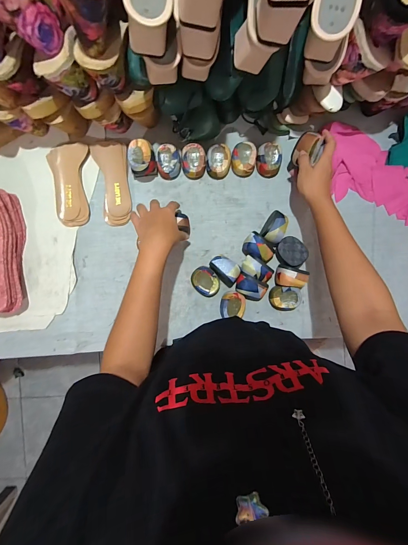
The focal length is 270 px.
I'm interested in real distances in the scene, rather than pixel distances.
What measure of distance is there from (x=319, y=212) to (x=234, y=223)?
17.6 cm

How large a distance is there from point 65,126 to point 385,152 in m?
0.638

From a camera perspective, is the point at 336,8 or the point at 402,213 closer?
the point at 336,8

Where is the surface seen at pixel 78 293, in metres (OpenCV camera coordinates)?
(-0.265, 0.045, 0.570)

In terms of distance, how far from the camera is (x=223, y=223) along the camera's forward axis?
1.882 feet

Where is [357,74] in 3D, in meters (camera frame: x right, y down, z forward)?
(0.245, -0.314, 0.428)

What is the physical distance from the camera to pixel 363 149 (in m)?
0.556

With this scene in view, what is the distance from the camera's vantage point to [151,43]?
1.134 ft

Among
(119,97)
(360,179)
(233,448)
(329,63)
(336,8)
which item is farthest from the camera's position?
(360,179)

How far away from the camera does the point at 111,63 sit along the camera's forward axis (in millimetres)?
371

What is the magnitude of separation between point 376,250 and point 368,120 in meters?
0.272

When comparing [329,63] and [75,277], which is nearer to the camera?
[329,63]

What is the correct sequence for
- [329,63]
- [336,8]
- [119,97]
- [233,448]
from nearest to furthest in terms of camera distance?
1. [233,448]
2. [336,8]
3. [329,63]
4. [119,97]

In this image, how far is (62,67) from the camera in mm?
379

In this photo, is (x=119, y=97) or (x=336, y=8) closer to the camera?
(x=336, y=8)

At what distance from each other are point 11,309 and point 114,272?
0.205 m

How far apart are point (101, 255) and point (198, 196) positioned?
0.791 feet

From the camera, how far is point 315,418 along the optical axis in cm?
20.9

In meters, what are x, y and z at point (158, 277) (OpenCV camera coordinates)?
(-0.070, 0.007, 0.412)

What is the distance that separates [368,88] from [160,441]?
593 mm

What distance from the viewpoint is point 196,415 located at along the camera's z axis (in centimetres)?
22.1

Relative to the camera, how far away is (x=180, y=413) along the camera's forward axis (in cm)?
22.2

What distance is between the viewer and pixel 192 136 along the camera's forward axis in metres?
0.527
